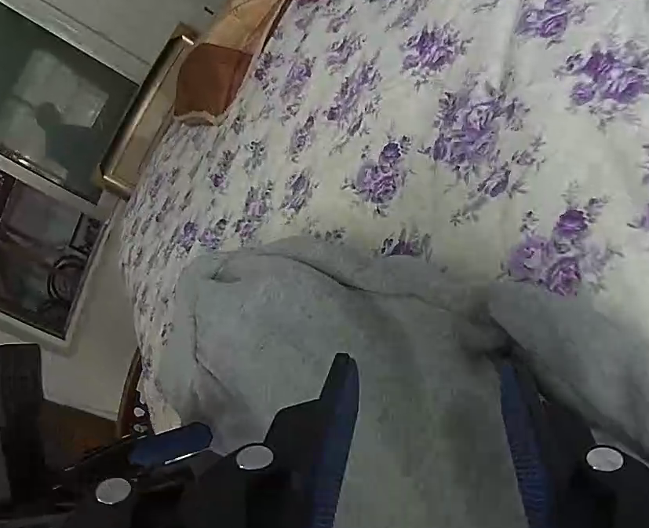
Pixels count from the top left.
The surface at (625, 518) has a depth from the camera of 5.5cm.
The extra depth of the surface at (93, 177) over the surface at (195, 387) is 146.5cm.
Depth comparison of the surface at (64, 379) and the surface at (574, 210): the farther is the surface at (64, 379).
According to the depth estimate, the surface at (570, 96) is 21.9cm from the camera.
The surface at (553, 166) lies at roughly 21.4cm from the camera.
